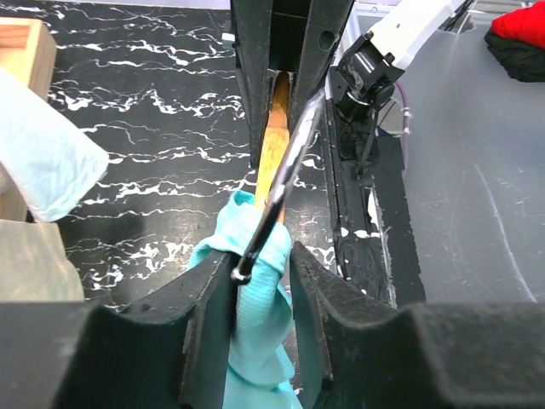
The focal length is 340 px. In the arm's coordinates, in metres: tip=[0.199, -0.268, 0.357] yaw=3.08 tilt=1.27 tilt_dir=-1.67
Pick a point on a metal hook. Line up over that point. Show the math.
Metal hook: pixel (307, 123)
Where the gripper would land: (262, 249)
Offset right in the picture ≈ 0.011 m
Offset up in the picture ≈ 0.033 m
Picture right, in the arm's axes = (cos(yaw), sin(yaw)) = (cos(3.08), sin(3.08)) = (-0.998, 0.062)
Picture up, in the arm's axes = (-sin(yaw), cos(yaw)) = (-0.062, -0.998)
Move = offset right · picture right + offset up · picture up = 0.011 · (-0.998, 0.062) + 0.033 · (-0.062, -0.998) = (-0.013, -0.032) m
Target = tip + move = (0.199, -0.268) + (-0.013, -0.032) = (0.186, -0.300) m
Distance to move = √((-0.013)² + (-0.032)²) = 0.035 m
Already lined up (within 0.02 m)? 0.035 ≥ 0.02, so no
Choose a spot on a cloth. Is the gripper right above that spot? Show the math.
Cloth: pixel (260, 315)
Where the gripper would land: (262, 249)
Offset right in the picture ≈ -0.002 m
Offset up in the picture ≈ -0.030 m
Picture right, in the arm's axes = (cos(yaw), sin(yaw)) = (cos(3.08), sin(3.08)) = (-0.998, 0.062)
Picture up, in the arm's axes = (-sin(yaw), cos(yaw)) = (-0.062, -0.998)
Move = offset right · picture right + offset up · picture up = -0.002 · (-0.998, 0.062) + (-0.030) · (-0.062, -0.998) = (0.004, 0.030) m
Target = tip + move = (0.199, -0.268) + (0.004, 0.030) = (0.203, -0.238) m
Distance to move = √(0.004² + 0.030²) = 0.030 m
Lined up (within 0.02 m)? 0.030 ≥ 0.02, so no
